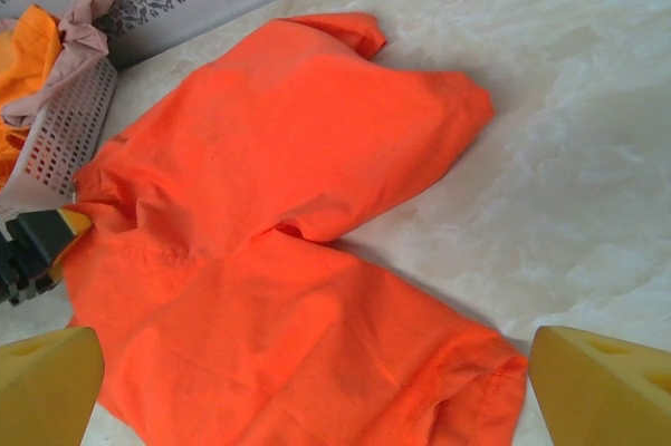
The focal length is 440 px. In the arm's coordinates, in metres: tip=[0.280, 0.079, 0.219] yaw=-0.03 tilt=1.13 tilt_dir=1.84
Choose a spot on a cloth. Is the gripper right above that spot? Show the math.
Cloth: pixel (248, 333)
Where the gripper would land: (511, 425)
Error right in the picture ≈ -0.168 m
Error up in the picture ≈ 0.068 m
Picture right, in the arm's axes = (cos(yaw), sin(yaw)) = (cos(-0.03), sin(-0.03)) = (1.000, -0.030)
Picture up, in the arm's axes = (-sin(yaw), cos(yaw)) = (0.030, 1.000)
Move = error right × picture right + error up × picture up = -0.168 × (1.000, -0.030) + 0.068 × (0.030, 1.000) = (-0.166, 0.073) m
Target = tip + move = (0.280, 0.079) + (-0.166, 0.073) = (0.114, 0.152) m
Distance to move = √((-0.166)² + 0.073²) = 0.181 m
Lined up (within 0.02 m)? 0.181 ≥ 0.02, so no
